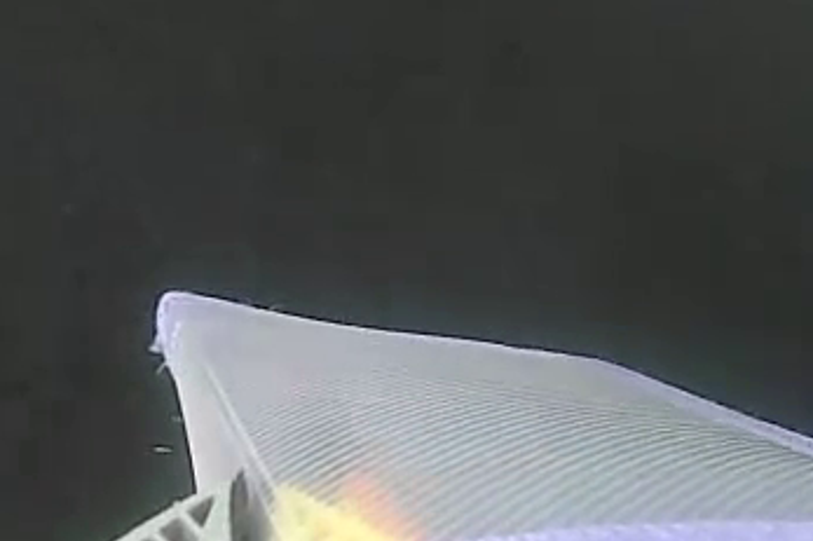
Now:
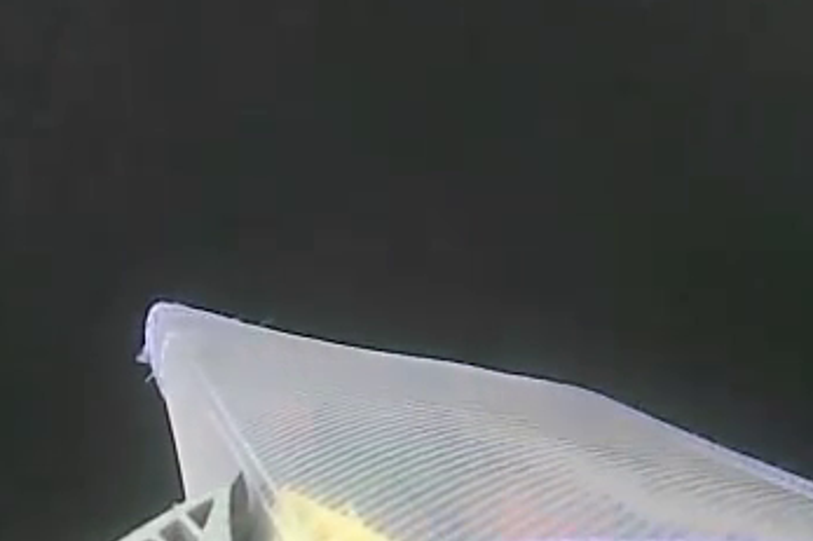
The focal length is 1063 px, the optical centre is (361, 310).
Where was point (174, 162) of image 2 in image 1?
[49, 216]
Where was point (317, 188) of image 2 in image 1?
[208, 232]
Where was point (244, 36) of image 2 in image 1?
[119, 74]
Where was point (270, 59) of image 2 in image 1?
[149, 97]
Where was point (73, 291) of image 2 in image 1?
out of view
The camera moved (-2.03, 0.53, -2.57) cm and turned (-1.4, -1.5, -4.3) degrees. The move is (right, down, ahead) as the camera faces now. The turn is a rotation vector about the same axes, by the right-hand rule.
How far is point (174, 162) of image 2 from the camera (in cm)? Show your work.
Same point in image 1: (49, 216)
Lens distortion: small
Without the rotation = (49, 216) rotated by (1.4, 1.5, 4.3) degrees = (87, 169)
Disparity in x = 87 - 174 = -87 px
Pixels from centre = 87 - 361 = -274 px
Depth = (focal length * move right - pixels from centre * move ahead) / disparity = (1063 * (-2.03) - (-274) * (-2.57)) / (-87) = (-2157.89 - 704.18) / (-87) = -2862.07 / (-87) = 32.9 cm
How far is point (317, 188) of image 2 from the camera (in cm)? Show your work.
Same point in image 1: (208, 232)
Lens distortion: small
Without the rotation = (208, 232) rotated by (1.4, 1.5, 4.3) degrees = (243, 196)
Disparity in x = 243 - 317 = -74 px
Pixels from centre = 243 - 361 = -118 px
Depth = (focal length * move right - pixels from centre * move ahead) / disparity = (1063 * (-2.03) - (-118) * (-2.57)) / (-74) = (-2157.89 - 303.26) / (-74) = -2461.15 / (-74) = 33.3 cm
